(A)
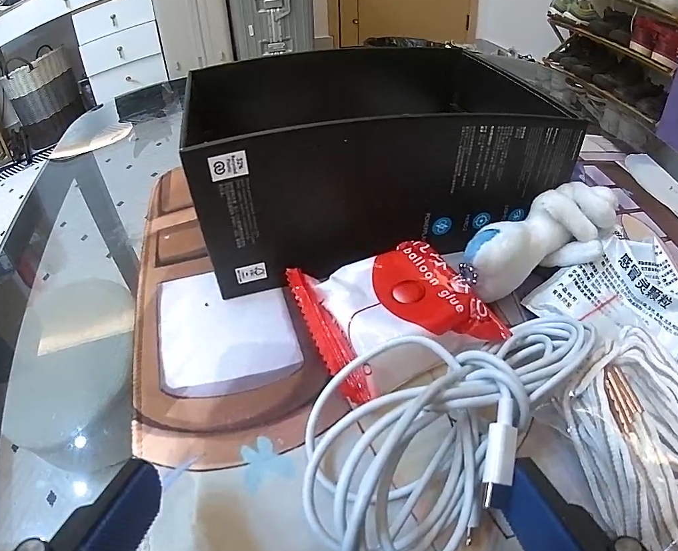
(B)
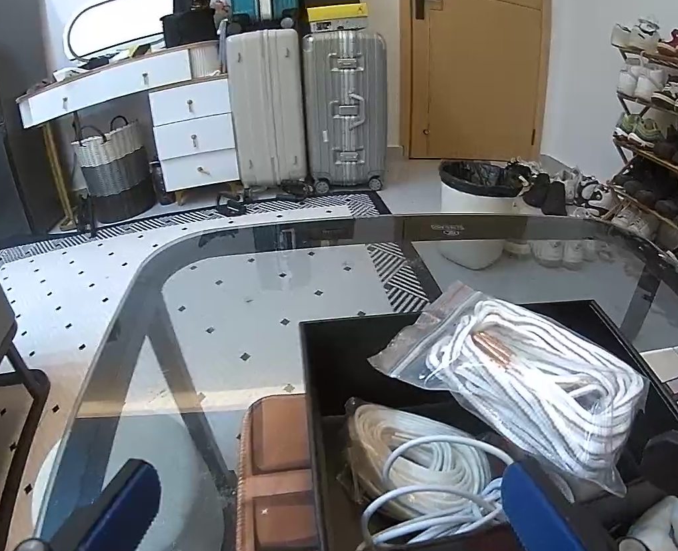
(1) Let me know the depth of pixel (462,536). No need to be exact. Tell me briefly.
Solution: Pixel (462,536) is at a depth of 10 centimetres.
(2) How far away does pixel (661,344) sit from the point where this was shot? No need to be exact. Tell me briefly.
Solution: The camera sees pixel (661,344) at a depth of 29 centimetres.
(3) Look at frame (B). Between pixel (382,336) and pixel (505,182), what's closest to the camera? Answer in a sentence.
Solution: From the camera's viewpoint, the closer of pixel (382,336) and pixel (505,182) is pixel (382,336).
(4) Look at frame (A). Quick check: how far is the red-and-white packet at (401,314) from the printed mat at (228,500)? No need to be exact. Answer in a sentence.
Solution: The direct distance between the red-and-white packet at (401,314) and the printed mat at (228,500) works out to 9 centimetres.
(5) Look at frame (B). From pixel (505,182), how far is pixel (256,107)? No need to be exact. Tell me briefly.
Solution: The Euclidean distance from pixel (505,182) to pixel (256,107) measures 104 centimetres.
